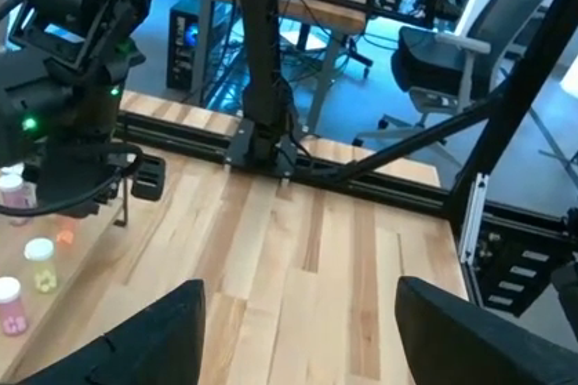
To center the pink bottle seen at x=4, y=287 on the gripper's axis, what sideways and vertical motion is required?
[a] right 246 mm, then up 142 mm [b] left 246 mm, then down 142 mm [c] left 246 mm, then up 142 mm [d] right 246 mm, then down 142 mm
[b]
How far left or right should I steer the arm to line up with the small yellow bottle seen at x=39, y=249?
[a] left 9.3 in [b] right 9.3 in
[a]
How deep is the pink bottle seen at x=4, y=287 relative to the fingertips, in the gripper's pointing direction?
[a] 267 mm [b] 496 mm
[a]
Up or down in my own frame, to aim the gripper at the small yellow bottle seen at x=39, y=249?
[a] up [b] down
[b]
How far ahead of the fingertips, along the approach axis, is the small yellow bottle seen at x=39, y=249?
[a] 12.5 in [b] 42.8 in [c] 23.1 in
[a]
